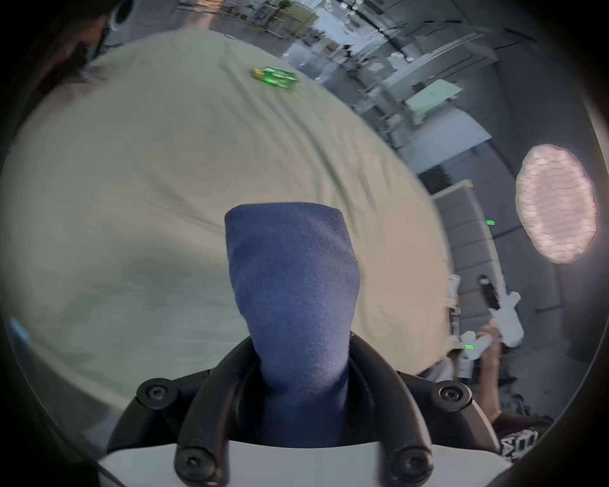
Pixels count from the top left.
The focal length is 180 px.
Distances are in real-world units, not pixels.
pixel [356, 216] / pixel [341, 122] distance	38.7 centimetres
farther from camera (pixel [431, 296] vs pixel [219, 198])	Pixel [431, 296]
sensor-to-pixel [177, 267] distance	14.1 centimetres
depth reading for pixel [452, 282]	79.8 centimetres
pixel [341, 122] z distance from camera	50.6 centimetres
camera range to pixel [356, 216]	34.4 centimetres
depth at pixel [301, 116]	36.1 centimetres
